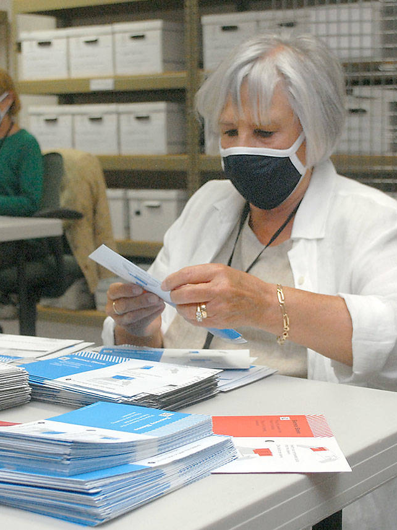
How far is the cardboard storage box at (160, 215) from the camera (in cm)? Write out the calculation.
Edges: (126, 195), (187, 195)
Real size ≈ 32.4 cm
Size in pixels = 187 − 126 = 61 px
Focal length ≈ 820 px
Depth = focal length × real size / size in pixels = 820 × 32.4 / 61 = 435.5 cm
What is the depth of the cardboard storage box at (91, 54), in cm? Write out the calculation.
Edges: (91, 25), (91, 77)
Real size ≈ 28.3 cm
Size in pixels = 77 − 25 = 52 px
Depth = focal length × real size / size in pixels = 820 × 28.3 / 52 = 446.3 cm
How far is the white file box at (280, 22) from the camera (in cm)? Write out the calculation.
Edges: (257, 23), (309, 21)
Real size ≈ 22.9 cm
Size in pixels = √((309 − 257)² + (23 − 21)²) = 52 px
Depth = focal length × real size / size in pixels = 820 × 22.9 / 52 = 361.1 cm
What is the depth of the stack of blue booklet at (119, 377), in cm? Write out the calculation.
Edges: (20, 367), (218, 375)
Real size ≈ 25.4 cm
Size in pixels = √((218 − 20)² + (375 − 367)²) = 198 px
Depth = focal length × real size / size in pixels = 820 × 25.4 / 198 = 105.2 cm
